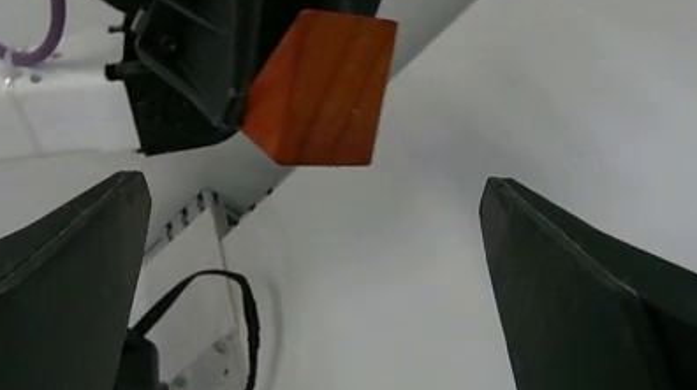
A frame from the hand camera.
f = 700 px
The estimated width of the reddish-brown block is 1.4 inches.
From the viewpoint of this photo, the reddish-brown block is 7.2 inches away.
